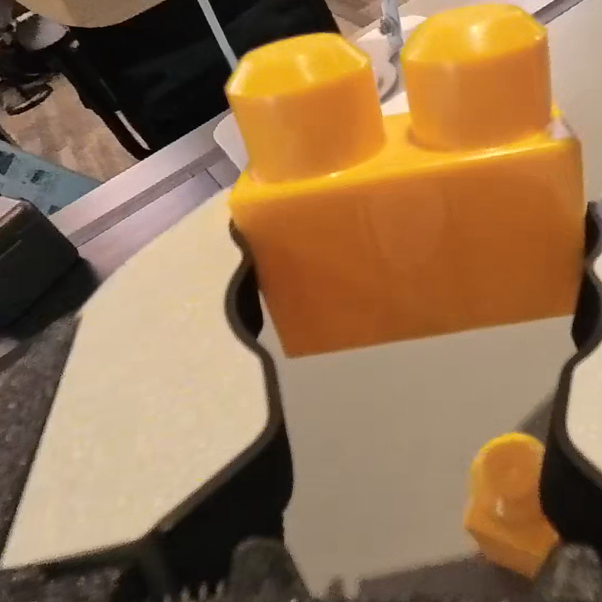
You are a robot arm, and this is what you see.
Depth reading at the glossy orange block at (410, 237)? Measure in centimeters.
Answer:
About 10.7 cm.
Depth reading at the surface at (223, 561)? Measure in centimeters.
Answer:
About 7.6 cm.
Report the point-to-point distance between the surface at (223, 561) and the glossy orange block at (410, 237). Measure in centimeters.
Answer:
About 5.9 cm.
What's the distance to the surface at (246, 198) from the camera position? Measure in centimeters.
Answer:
About 10.9 cm.
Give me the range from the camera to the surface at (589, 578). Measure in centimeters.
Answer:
About 5.6 cm.
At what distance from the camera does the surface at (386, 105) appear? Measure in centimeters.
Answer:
About 45.6 cm.
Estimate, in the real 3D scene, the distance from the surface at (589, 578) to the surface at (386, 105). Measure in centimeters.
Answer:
About 44.4 cm.
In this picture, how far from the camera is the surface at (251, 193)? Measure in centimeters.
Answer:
About 10.9 cm.
